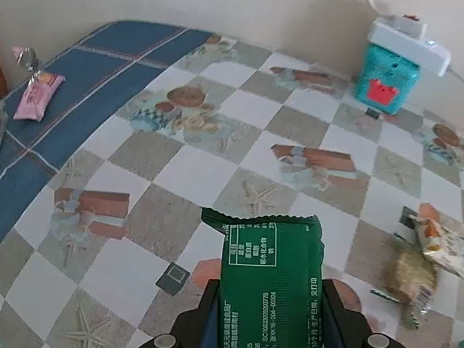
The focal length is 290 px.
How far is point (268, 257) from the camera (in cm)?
10.8
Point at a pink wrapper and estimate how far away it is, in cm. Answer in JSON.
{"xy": [37, 95], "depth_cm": 28.3}
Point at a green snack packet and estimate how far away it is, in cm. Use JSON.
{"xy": [272, 256], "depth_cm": 10.8}
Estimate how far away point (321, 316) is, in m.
0.099
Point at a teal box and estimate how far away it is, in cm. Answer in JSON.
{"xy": [387, 78], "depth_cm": 33.5}
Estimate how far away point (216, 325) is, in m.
0.098
